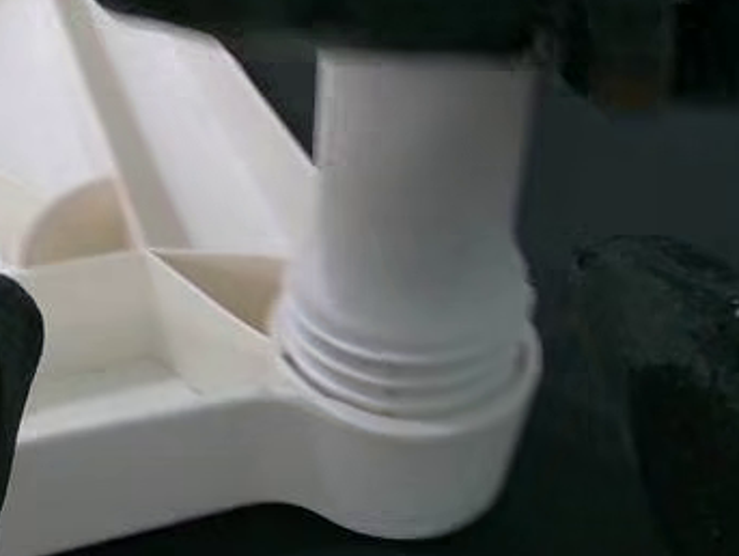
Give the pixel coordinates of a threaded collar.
(408, 350)

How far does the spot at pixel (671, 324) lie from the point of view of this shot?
8.4 cm

